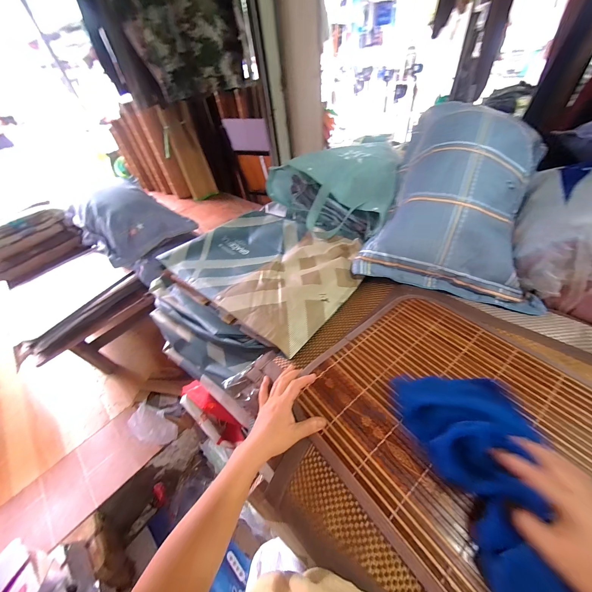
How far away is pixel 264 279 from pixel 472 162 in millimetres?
566

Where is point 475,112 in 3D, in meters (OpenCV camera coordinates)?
(0.478, -0.488, 0.676)

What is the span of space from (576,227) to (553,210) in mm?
75

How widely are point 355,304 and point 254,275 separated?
27.2 cm

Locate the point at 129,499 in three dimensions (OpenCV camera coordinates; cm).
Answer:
(-72.3, 88.3, 110.4)

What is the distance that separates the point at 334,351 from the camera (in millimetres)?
490

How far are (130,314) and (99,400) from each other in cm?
45.8

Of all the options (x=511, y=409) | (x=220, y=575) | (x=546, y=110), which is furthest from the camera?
(x=220, y=575)

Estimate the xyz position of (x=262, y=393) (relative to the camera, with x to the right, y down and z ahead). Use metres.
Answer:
(-0.061, 0.179, 0.467)

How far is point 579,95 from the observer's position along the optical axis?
0.723m

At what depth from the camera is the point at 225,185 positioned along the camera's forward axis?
2.115m

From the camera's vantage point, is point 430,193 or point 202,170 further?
point 202,170

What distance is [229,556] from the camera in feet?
3.454

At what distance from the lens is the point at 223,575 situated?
3.312ft

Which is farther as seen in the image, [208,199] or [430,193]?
[208,199]

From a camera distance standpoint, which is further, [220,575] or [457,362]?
[220,575]

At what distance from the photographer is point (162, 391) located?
1.272 metres

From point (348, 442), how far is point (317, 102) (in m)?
1.203

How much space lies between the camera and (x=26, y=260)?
1.438 m

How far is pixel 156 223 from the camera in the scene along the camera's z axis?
3.633 feet

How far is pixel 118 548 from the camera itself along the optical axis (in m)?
1.067

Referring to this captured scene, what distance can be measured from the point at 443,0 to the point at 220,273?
0.977m

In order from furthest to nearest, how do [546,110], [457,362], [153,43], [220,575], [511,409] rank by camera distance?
1. [220,575]
2. [153,43]
3. [546,110]
4. [457,362]
5. [511,409]
